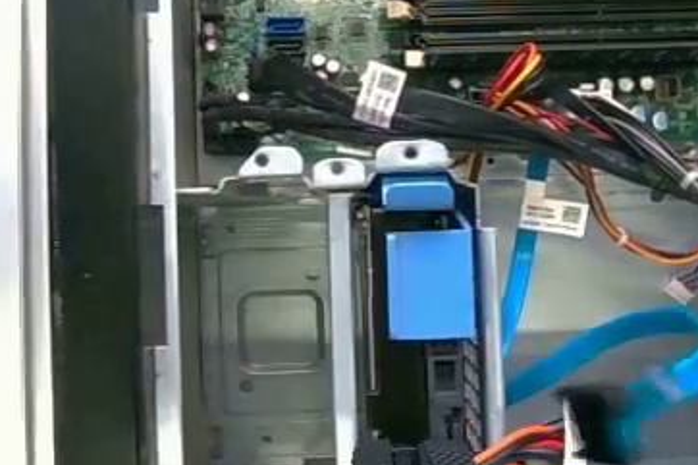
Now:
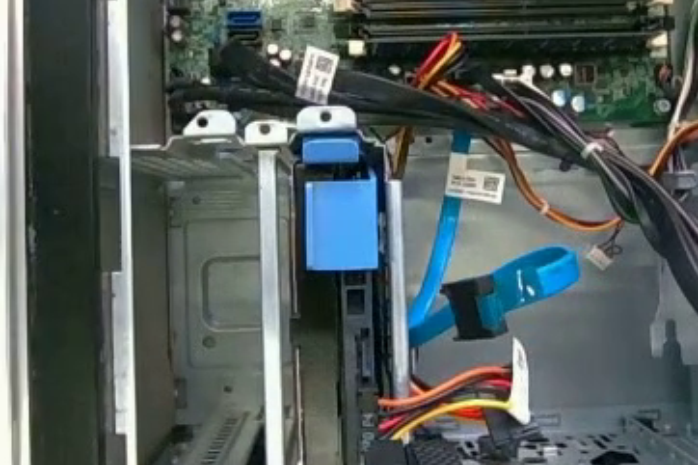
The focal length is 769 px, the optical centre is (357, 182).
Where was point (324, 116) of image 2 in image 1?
[409, 153]
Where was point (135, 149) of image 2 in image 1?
[182, 193]
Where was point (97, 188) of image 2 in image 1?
[136, 239]
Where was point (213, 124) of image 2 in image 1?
[274, 163]
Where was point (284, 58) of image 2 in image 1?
[331, 71]
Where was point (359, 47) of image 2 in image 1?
[418, 58]
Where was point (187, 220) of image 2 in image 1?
[222, 250]
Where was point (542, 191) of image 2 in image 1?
[616, 218]
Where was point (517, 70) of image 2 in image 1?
[594, 84]
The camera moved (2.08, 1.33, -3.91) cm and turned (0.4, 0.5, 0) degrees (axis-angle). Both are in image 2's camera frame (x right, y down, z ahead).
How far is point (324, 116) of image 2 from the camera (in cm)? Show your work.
Match in image 1: (409, 153)
Lens distortion: small
Without the rotation = (409, 153) rotated by (-0.4, -0.5, 0) degrees = (402, 158)
Disparity in x = 402 − 324 = 78 px
Pixels from centre = 402 − 357 = 45 px
Depth = (focal length × move right − pixels from centre × move ahead) / disparity = (769 × 2.08 − 45 × (-3.91)) / 78 = (1599.52 − (-175.95)) / 78 = 1775.47 / 78 = 22.8 cm
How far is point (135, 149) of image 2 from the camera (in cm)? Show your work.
Match in image 1: (182, 193)
Lens distortion: small
Without the rotation = (182, 193) rotated by (-0.4, -0.5, 0) degrees = (175, 198)
Disparity in y = 198 − 149 = 49 px
Pixels from centre = 198 − 182 = 16 px
Depth = (focal length × move down − pixels from centre × move ahead) / disparity = (769 × 1.33 − 16 × (-3.91)) / 49 = (1022.77 − (-62.56)) / 49 = 1085.33 / 49 = 22.1 cm
